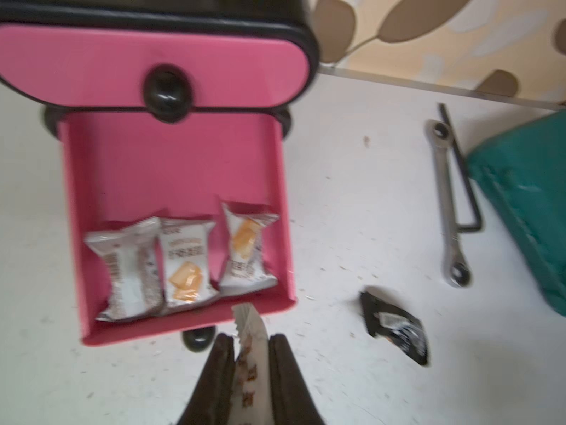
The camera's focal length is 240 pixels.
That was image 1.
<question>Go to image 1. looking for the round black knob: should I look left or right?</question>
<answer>left</answer>
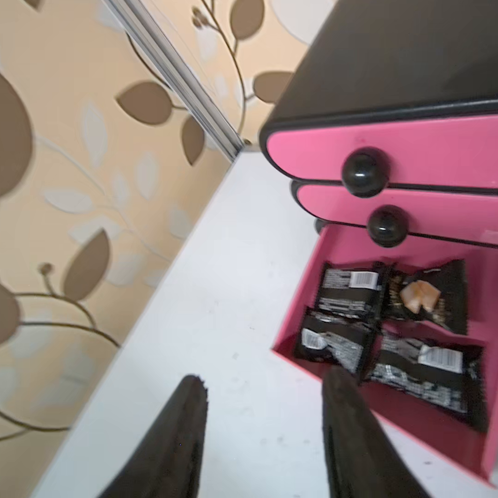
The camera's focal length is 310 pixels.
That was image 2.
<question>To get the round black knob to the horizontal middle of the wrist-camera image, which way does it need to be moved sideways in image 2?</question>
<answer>left</answer>
